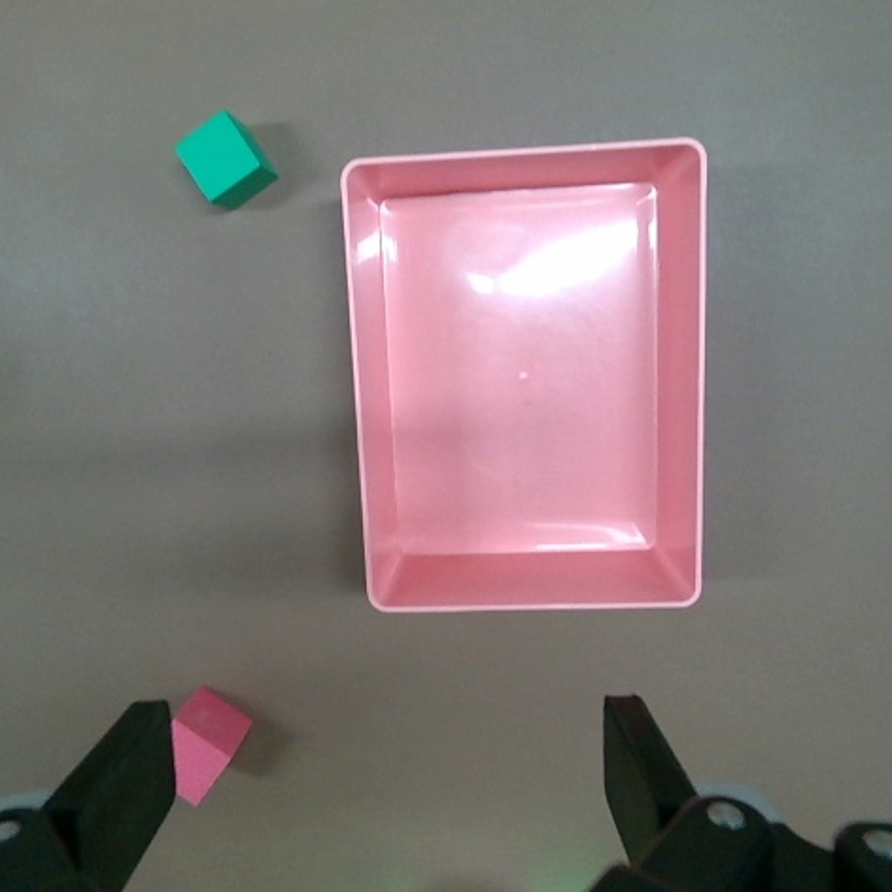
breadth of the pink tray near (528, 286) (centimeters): 24.5
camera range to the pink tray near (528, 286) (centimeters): 58.9
